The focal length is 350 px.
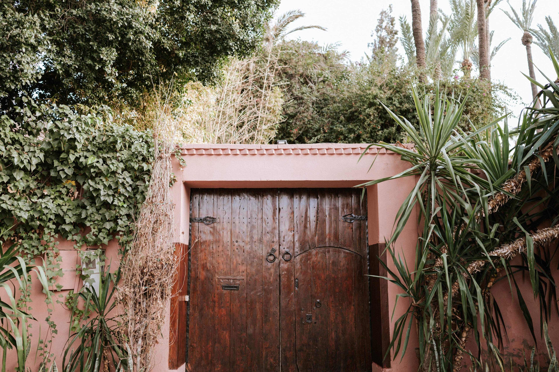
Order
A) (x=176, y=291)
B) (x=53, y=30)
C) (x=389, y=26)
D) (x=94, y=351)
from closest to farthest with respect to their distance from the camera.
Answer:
(x=94, y=351)
(x=176, y=291)
(x=53, y=30)
(x=389, y=26)

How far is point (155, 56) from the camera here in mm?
5914

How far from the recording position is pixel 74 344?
3.48 m

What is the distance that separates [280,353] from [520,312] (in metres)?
2.53

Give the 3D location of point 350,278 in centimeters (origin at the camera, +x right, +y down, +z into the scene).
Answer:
(84, 108, 406)

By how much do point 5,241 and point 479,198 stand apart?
4483mm

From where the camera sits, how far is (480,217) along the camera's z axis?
10.4ft

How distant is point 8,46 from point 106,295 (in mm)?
3094

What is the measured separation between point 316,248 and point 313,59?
7.92 meters

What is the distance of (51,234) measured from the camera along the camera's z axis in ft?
11.3

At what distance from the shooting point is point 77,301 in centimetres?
347

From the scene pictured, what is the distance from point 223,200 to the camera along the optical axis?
4207mm

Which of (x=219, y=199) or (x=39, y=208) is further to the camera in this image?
(x=219, y=199)

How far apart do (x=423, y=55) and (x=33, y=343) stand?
9.13m

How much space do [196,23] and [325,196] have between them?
3891mm

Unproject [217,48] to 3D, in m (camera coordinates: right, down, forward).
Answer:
(-1.10, -2.45, 6.15)

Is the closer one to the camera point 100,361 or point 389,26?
point 100,361

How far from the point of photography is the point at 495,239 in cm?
301

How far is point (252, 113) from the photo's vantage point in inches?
359

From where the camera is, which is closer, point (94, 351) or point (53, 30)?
point (94, 351)

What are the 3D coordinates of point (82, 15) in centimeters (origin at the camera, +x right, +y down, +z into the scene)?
(-264, -228, 463)

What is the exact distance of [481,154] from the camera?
10.9ft

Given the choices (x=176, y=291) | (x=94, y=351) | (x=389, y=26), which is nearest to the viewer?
(x=94, y=351)
